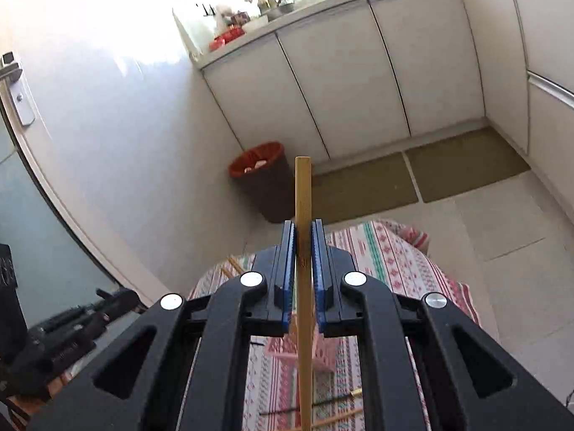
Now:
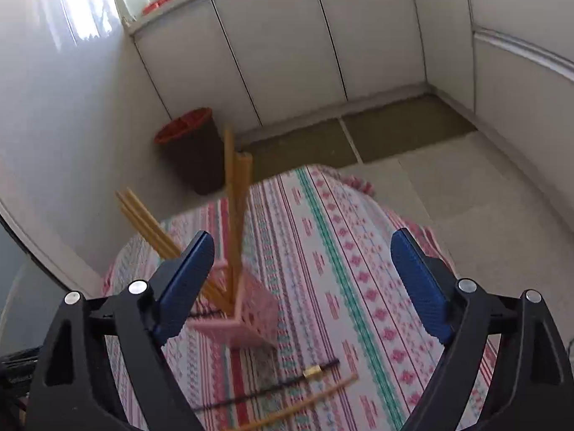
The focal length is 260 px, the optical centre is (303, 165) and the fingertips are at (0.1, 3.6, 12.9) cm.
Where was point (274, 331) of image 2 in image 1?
[334, 361]
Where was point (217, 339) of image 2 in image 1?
[288, 363]
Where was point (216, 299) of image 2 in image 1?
[296, 336]
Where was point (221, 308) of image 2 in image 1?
[295, 344]
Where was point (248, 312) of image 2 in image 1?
[319, 348]
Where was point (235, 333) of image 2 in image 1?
[304, 361]
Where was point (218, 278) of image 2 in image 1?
[296, 323]
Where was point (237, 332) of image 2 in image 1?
[306, 361]
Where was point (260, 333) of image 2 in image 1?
[325, 362]
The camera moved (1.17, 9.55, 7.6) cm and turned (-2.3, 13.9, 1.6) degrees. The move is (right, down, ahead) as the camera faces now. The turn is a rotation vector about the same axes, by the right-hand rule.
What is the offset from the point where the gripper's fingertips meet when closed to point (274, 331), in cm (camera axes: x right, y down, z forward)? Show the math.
In image 1: (334, 361)
Lens distortion: too large to triangulate
Estimated depth ≈ 26.5 cm
Right of the camera ≈ -3.5 cm
Down from the camera ≈ 20.0 cm
Offset = (right, down, depth) - fingertips = (-3.5, 20.0, 26.5) - (0.1, 3.6, 12.9) = (-3.6, 16.4, 13.6) cm
Is that point where the fingertips would close? no
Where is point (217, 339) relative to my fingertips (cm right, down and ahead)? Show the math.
In image 1: (288, 363)
Lens distortion: too large to triangulate
Estimated depth ≈ 24.4 cm
Right of the camera ≈ -10.2 cm
Down from the camera ≈ 20.6 cm
Offset = (right, down, depth) - fingertips = (-10.2, 20.6, 24.4) - (0.1, 3.6, 12.9) = (-10.3, 17.0, 11.5) cm
Is that point where the fingertips would close? no
